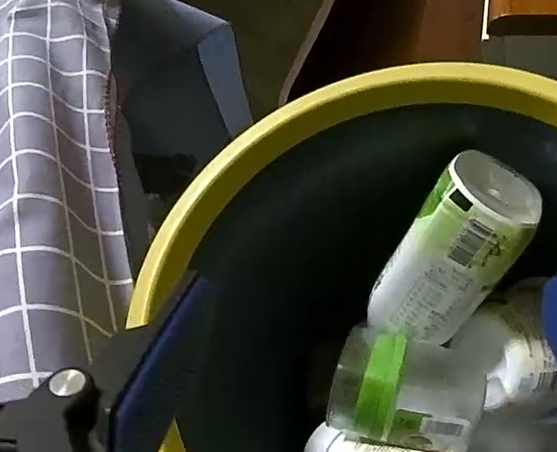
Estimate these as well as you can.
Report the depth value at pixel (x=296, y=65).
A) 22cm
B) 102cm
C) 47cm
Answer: B)
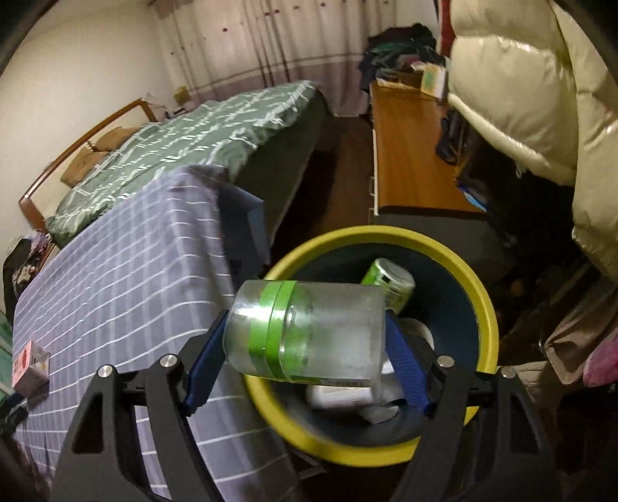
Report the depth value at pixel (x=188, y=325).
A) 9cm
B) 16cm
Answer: B)
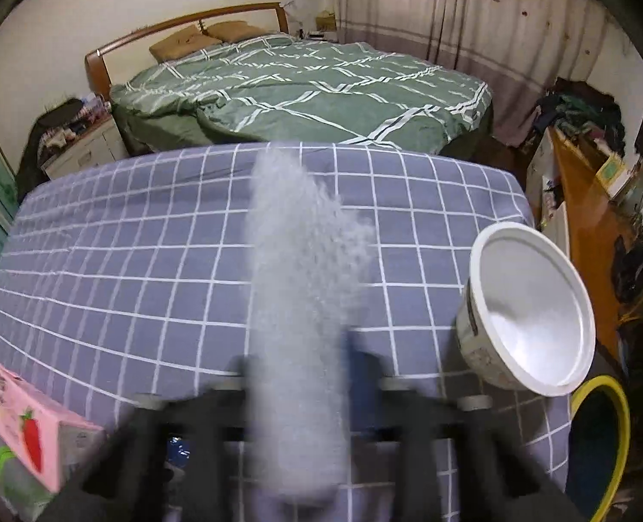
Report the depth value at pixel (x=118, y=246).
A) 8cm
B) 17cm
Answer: B)
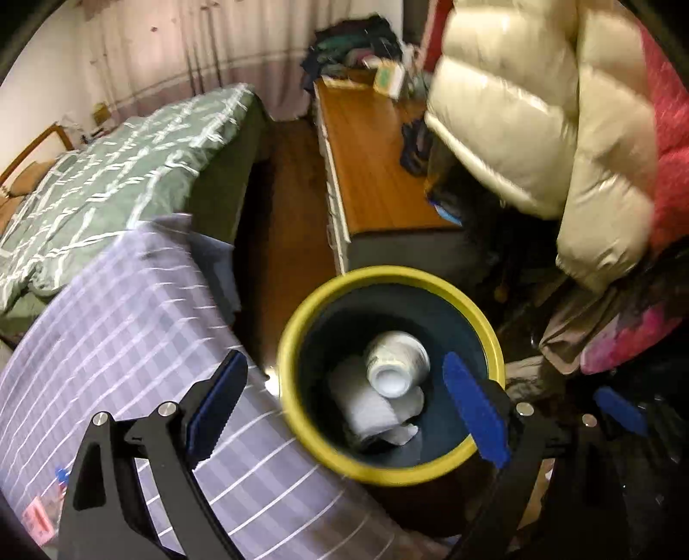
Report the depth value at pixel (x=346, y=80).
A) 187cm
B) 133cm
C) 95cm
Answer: B)
